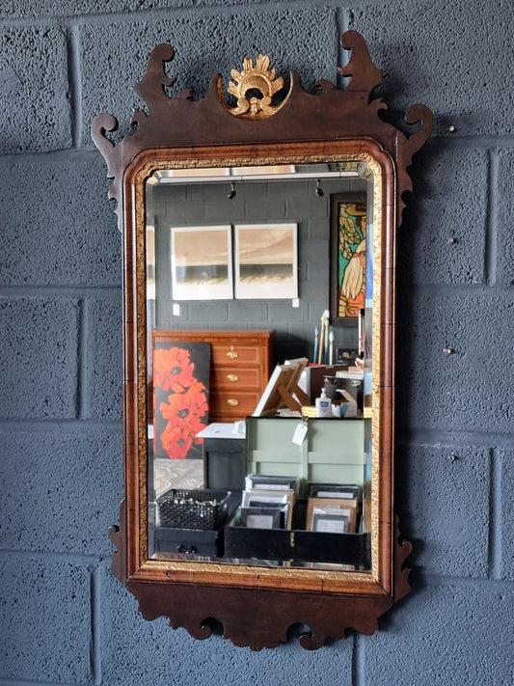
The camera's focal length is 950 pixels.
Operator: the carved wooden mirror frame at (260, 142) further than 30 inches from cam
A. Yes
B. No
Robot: A.
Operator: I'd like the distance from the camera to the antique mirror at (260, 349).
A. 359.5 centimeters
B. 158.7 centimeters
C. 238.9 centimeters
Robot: B.
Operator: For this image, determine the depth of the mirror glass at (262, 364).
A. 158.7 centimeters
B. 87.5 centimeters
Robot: A.
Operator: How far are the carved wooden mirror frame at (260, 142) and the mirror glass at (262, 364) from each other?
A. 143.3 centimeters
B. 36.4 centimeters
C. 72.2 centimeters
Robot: B.
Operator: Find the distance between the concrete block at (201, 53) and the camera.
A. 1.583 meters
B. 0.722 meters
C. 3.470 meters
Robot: A.
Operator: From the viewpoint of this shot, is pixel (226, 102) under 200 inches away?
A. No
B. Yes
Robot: B.
